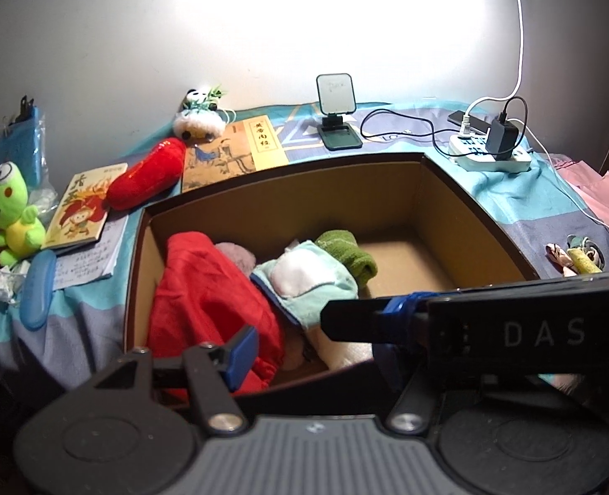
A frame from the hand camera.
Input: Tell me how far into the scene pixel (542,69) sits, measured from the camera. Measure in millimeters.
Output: It's 605 millimeters away.
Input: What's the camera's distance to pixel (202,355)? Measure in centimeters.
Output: Approximately 9.6 centimeters.
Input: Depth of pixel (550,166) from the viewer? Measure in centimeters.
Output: I'd say 50.8 centimeters.
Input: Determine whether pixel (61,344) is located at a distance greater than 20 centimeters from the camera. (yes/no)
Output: yes
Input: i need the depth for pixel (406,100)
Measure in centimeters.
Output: Approximately 66.7 centimeters.
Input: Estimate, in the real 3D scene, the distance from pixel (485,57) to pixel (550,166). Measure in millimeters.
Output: roughly 335 millimeters
